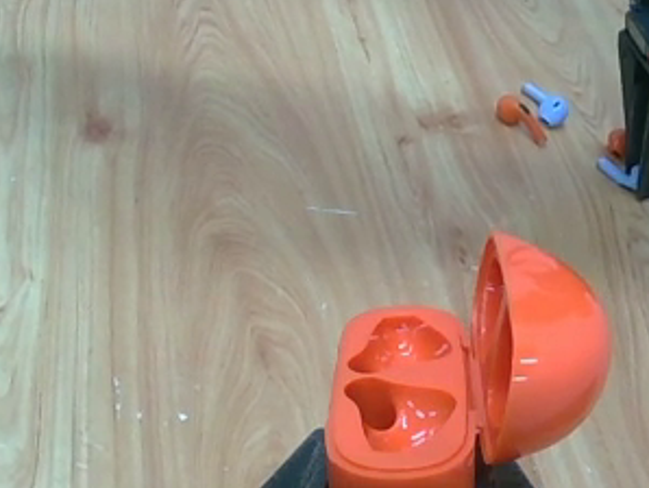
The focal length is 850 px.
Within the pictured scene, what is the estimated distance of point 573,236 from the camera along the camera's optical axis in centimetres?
41.0

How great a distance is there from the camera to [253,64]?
439mm

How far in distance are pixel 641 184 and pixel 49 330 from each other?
0.289 metres

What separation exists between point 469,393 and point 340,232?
26.0 cm

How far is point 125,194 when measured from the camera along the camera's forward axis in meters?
0.364

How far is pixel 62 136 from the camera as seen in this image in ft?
1.240

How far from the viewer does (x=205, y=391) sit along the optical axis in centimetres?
31.1

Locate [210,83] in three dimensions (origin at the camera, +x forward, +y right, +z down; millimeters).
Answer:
(421, -52, -74)

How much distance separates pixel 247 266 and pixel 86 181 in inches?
2.91

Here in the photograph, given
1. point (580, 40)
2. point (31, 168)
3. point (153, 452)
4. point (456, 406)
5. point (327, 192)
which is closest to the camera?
point (456, 406)

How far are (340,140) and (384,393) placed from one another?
0.303 metres

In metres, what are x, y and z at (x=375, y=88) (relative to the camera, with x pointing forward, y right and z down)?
(0.449, 0.028, -0.079)

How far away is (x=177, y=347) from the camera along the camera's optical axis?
32.2 centimetres

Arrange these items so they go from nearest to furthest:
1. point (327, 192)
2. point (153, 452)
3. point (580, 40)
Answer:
1. point (153, 452)
2. point (327, 192)
3. point (580, 40)

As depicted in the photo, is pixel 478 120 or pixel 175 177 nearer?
pixel 175 177

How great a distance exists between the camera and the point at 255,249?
14.19 inches

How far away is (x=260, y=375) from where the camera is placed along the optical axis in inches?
12.62

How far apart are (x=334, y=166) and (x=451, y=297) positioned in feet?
0.280

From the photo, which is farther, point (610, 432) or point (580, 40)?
point (580, 40)

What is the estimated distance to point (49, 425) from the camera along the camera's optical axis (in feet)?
0.956

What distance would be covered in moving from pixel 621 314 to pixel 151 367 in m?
0.213

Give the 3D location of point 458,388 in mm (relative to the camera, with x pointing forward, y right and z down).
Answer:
(118, 19, 21)

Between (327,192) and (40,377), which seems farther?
(327,192)
